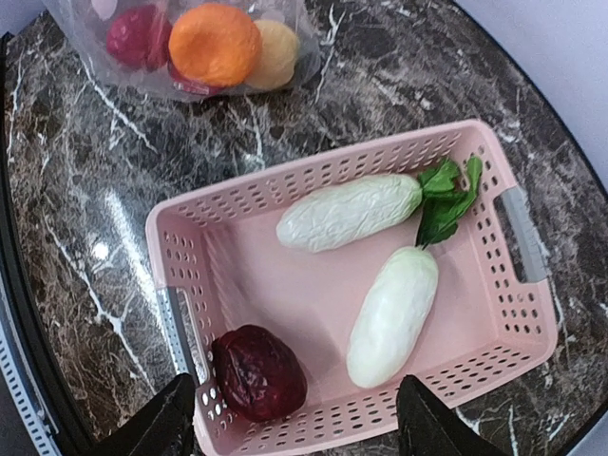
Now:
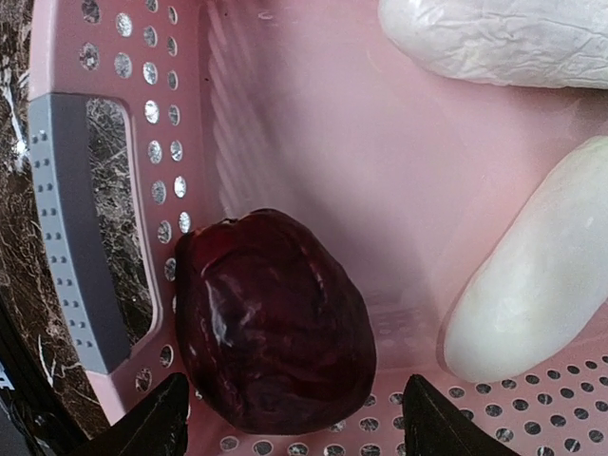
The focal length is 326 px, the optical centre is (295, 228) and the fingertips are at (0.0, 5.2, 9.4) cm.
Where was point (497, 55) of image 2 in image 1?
[325, 240]
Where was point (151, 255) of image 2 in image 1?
[202, 349]
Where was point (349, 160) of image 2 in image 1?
[281, 298]
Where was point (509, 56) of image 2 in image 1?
[331, 238]
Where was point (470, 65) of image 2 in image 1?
[316, 247]
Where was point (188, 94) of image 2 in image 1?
[203, 280]
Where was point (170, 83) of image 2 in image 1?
[196, 276]
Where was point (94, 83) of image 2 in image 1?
[176, 281]
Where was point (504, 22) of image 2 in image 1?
[323, 226]
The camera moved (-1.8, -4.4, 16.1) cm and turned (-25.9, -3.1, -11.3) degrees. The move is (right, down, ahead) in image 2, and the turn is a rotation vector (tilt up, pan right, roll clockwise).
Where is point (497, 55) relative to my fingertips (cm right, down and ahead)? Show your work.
Match in image 1: (325, 240)
Lens distortion: too large to triangulate
Depth by eye ~ 8.2 cm
Right of the camera ~ 6.6 cm
Down from the camera ~ -5.7 cm
Offset = (right, down, depth) - fingertips = (6.6, -5.7, 8.2) - (0.0, 5.2, 9.4) = (6.6, -10.9, -1.2) cm
Would closing now pinch that exact spot? no
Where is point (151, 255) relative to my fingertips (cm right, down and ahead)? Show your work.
Match in image 1: (202, 349)
Lens distortion: too large to triangulate
Depth by eye ~ 10.4 cm
Right of the camera ~ -4.9 cm
Down from the camera ~ 0.9 cm
Offset = (right, down, depth) - fingertips = (-4.9, 0.9, 10.4) - (0.0, 5.2, 9.4) = (-4.9, -4.3, 1.0) cm
Would closing now pinch that exact spot? no
